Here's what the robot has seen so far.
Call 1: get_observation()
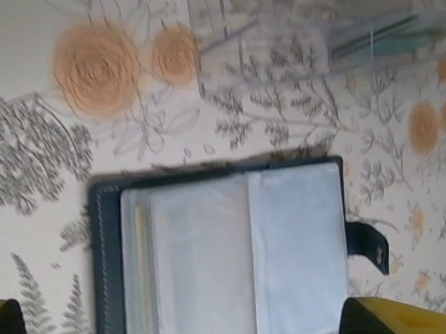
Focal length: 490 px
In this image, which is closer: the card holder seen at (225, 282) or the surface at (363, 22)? The card holder seen at (225, 282).
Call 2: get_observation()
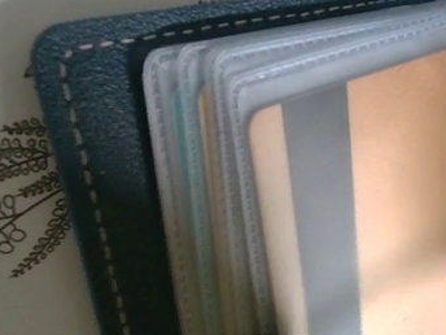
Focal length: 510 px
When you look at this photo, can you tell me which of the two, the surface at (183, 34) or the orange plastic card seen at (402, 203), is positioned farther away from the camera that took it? My answer is the orange plastic card seen at (402, 203).
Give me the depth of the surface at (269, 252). It's about 8.2 cm away.
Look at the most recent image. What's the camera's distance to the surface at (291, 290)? 8.7 cm from the camera.
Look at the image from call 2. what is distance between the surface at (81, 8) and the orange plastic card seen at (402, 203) Straight line: 6.7 cm.
